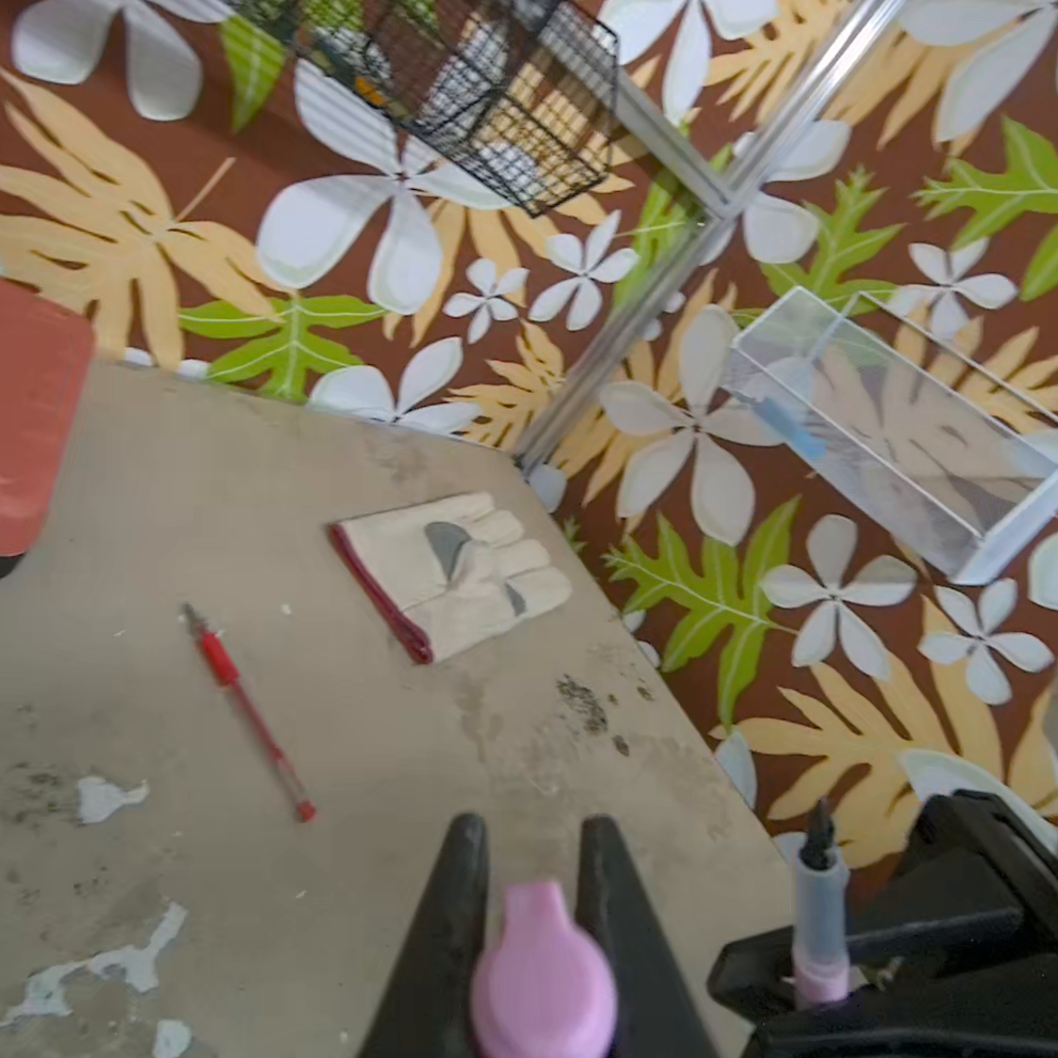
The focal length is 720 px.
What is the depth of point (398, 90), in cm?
54.7
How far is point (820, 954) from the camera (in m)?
0.161
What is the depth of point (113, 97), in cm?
47.0
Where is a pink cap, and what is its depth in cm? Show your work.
Pixel: (541, 987)
Edges: (471, 991), (616, 991)
Apparent size = 616 - 471 = 145 px
Actual size ≈ 1.3 cm
Distance = focal length * actual size / apparent size = 720 * 1.3 / 145 = 6.5 cm
